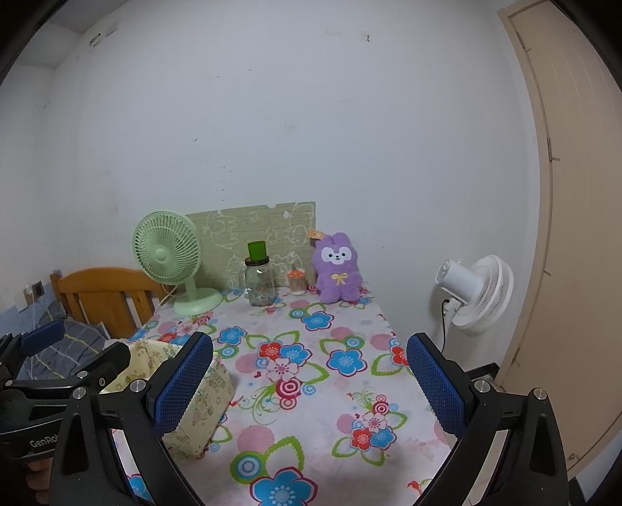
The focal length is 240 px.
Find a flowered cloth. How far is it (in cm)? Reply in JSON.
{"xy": [329, 419], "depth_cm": 32.2}
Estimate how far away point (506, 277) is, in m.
0.55
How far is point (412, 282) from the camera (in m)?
0.84
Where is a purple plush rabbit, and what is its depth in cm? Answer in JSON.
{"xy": [340, 280], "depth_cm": 68.3}
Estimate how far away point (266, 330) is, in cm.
58.0
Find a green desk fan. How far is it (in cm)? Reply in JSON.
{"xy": [165, 243], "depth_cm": 54.6}
